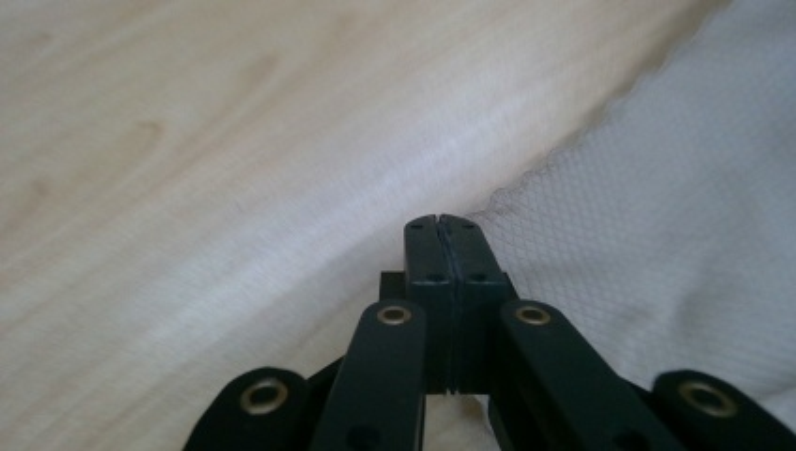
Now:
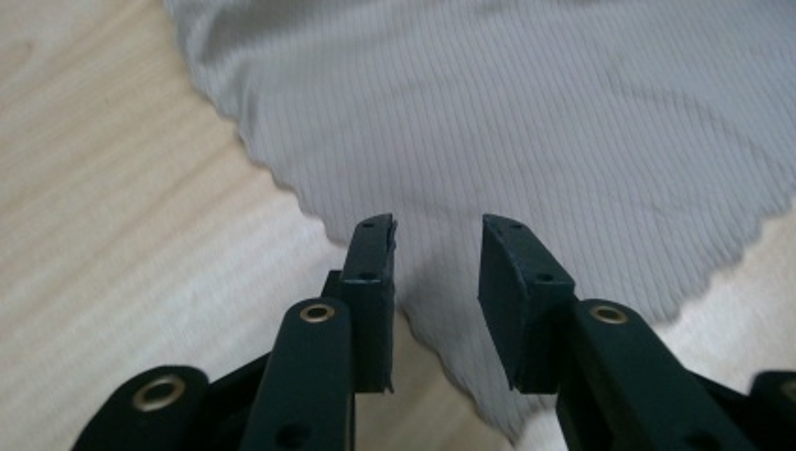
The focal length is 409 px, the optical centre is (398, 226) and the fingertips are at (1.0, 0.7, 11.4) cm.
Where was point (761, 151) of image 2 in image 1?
out of view
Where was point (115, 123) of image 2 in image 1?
[248, 237]
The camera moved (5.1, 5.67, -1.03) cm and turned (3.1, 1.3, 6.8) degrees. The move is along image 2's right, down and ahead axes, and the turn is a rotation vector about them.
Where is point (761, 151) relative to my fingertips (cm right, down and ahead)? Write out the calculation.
Match in image 1: out of view, so can't triangulate
Depth by eye ≈ 13.7 cm
Right of the camera = (x - centre x) × depth / focal length = (761 - 398) × 13.7 / 409 = 12.2 cm
Down from the camera = (y - centre y) × depth / focal length = (151 - 226) × 13.7 / 409 = -2.5 cm
From the fingertips = (right, down, depth) - fingertips = (12.2, -2.5, 13.7) - (1.0, 0.7, 11.4) = (11.2, -3.2, 2.3) cm
Between the fingers? no
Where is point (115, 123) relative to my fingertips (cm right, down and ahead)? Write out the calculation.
Match in image 1: (248, 237)
Lens distortion: small
Without the rotation = (248, 237) rotated by (-3.1, -1.3, -6.8) degrees = (240, 278)
Disparity in y = 278 - 123 = 155 px
Pixels from centre = 278 - 226 = 52 px
Depth = (focal length × move down - pixels from centre × move ahead) / disparity = (409 × 5.67 - 52 × (-1.03)) / 155 = (2319.03 - (-53.56)) / 155 = 2372.59 / 155 = 15.3 cm
Right of the camera = (x - centre x) × depth / focal length = (115 - 398) × 15.3 / 409 = -10.6 cm
Down from the camera = (y - centre y) × depth / focal length = (123 - 226) × 15.3 / 409 = -3.9 cm
From the fingertips = (right, down, depth) - fingertips = (-10.6, -3.9, 15.3) - (1.0, 0.7, 11.4) = (-11.6, -4.6, 3.9) cm
Between the fingers? no
